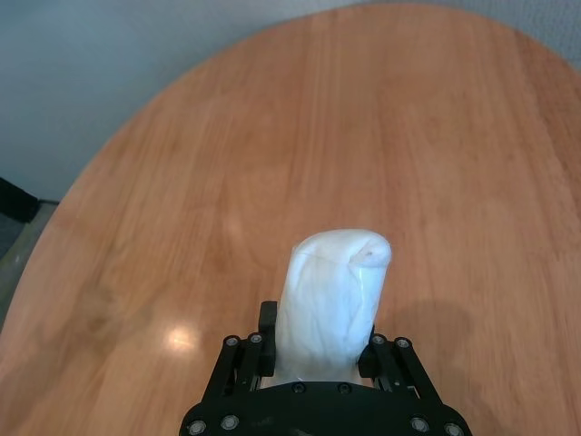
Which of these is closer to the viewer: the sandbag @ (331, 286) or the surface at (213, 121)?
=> The sandbag @ (331, 286).
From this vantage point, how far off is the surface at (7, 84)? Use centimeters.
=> 92.5 centimeters.
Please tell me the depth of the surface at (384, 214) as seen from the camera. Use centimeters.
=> 26.4 centimeters.
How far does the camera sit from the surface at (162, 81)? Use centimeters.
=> 68.5 centimeters.
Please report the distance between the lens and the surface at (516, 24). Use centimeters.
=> 37.9 centimeters.
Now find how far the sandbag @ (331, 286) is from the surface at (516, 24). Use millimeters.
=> 408 millimeters.
